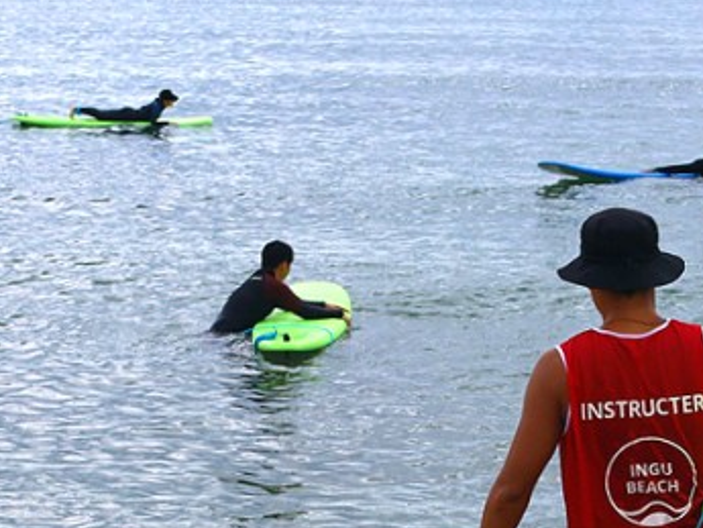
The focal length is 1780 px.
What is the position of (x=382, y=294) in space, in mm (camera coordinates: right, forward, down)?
(324, 18797, 324)

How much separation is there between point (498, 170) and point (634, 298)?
2616 cm

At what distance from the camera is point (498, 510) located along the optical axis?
461cm

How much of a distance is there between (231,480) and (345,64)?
152 feet

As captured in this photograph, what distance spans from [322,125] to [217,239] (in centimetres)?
1614

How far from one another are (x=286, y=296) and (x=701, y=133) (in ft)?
75.1

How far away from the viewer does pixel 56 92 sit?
48727 millimetres

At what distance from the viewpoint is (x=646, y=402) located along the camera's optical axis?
14.5 feet

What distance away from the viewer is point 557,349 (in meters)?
4.44

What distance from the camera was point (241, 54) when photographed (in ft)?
210

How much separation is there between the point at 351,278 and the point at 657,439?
15626 mm

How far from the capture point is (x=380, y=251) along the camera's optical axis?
22.0 m

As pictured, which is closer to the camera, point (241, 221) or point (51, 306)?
point (51, 306)

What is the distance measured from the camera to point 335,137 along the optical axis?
36.2 m

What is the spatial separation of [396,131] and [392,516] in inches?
1065

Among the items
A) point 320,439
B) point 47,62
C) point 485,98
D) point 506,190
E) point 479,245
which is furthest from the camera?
point 47,62

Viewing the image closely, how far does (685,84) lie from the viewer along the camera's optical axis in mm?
48521

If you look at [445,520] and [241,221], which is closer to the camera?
[445,520]

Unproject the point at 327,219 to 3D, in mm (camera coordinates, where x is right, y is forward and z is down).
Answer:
(-341, 25149, -625)

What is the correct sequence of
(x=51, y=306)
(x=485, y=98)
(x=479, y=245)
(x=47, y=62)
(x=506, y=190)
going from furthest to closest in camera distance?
(x=47, y=62) → (x=485, y=98) → (x=506, y=190) → (x=479, y=245) → (x=51, y=306)

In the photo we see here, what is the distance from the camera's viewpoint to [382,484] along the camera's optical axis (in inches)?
452

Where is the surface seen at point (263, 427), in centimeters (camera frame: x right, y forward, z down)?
(-64, 1295, 119)

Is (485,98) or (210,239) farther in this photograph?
(485,98)
